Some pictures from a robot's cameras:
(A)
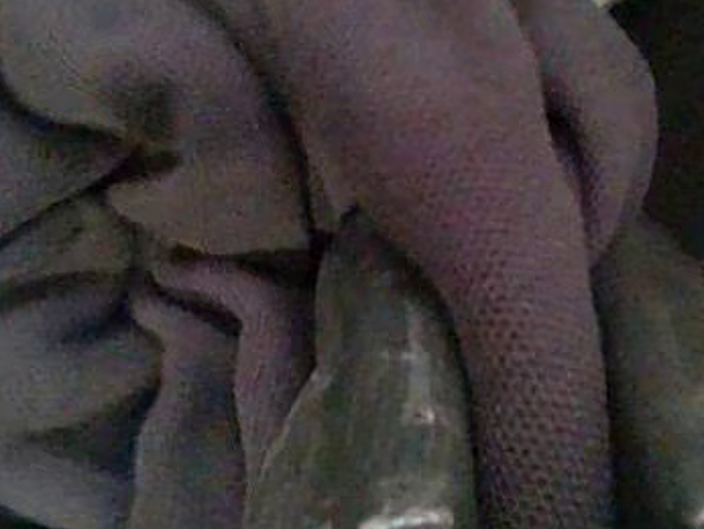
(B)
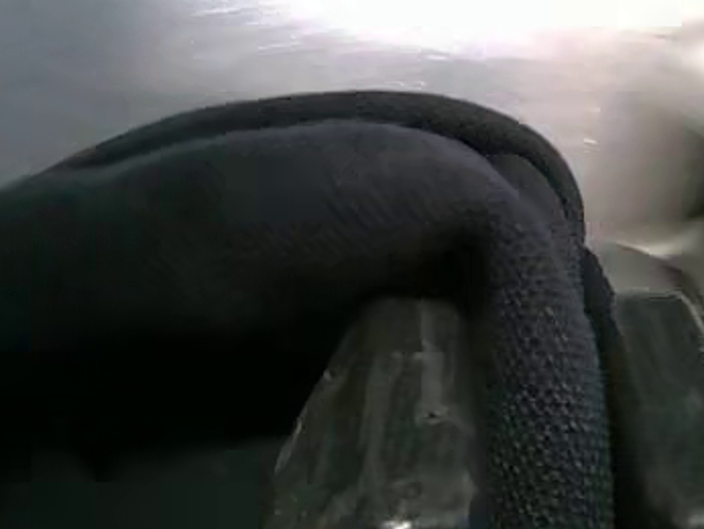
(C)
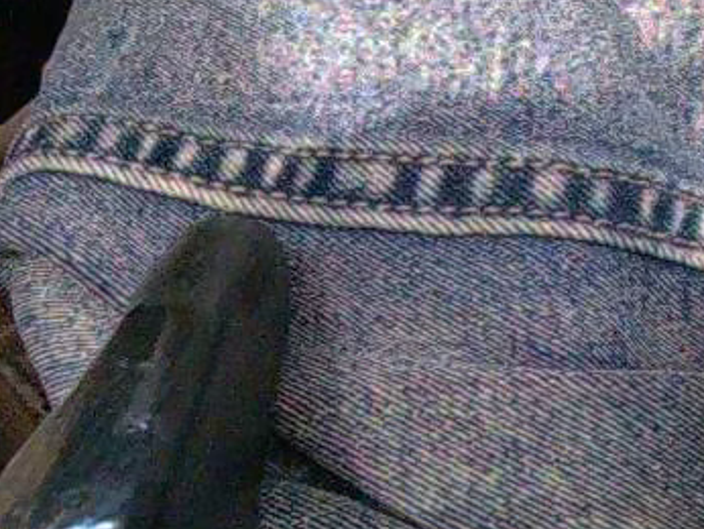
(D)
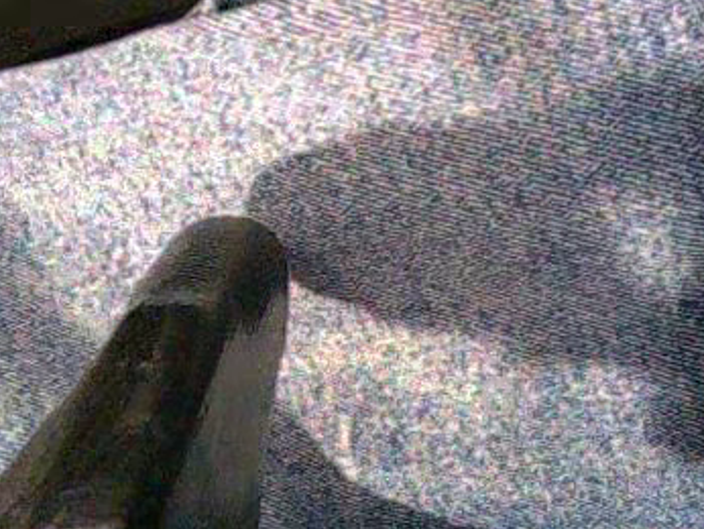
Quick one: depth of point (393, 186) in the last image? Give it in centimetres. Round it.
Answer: about 11cm
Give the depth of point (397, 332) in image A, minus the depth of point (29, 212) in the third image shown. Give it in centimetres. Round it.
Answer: -5cm
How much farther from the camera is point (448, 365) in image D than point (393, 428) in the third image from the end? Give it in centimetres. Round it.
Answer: 5cm
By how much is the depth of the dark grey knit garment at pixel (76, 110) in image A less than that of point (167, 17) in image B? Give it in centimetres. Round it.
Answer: 11cm
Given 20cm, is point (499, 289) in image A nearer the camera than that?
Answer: yes
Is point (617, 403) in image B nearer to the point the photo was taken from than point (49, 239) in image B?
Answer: yes
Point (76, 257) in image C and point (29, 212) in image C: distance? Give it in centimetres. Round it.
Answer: about 1cm
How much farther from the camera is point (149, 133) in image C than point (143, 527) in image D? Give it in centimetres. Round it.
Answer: 5cm
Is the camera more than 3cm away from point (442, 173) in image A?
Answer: yes
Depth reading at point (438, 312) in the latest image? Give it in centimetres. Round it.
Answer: about 11cm
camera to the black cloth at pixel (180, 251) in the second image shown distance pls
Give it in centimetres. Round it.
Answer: about 8cm
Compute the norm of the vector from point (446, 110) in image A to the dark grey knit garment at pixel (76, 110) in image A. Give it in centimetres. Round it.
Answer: about 4cm
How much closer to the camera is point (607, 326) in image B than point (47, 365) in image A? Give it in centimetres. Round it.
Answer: 3cm
